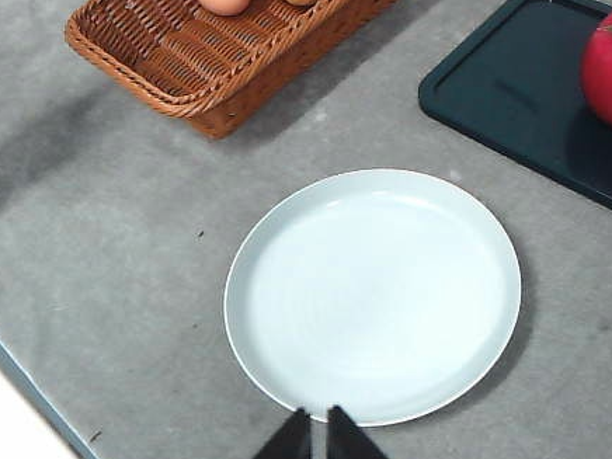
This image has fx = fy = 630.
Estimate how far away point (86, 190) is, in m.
0.513
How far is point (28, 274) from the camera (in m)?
0.478
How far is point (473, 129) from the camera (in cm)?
45.4
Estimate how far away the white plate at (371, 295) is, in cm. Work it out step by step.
True size ≈ 18.4 cm
Edges: (225, 297), (520, 297)
Size in pixels = 520 − 225 = 295 px
Depth = focal length × true size / size in pixels = 630 × 18.4 / 295 = 39.3 cm
